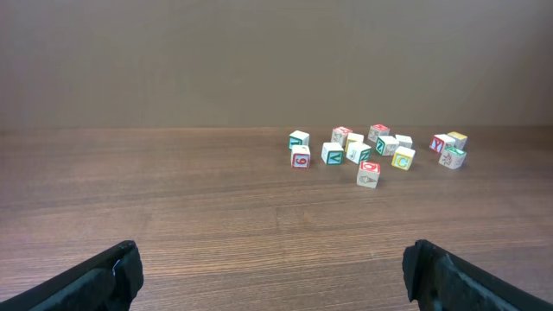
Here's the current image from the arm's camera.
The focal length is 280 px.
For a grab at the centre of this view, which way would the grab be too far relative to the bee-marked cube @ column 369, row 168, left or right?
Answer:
Left.
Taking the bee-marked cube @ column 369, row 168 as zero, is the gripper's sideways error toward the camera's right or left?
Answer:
Left.
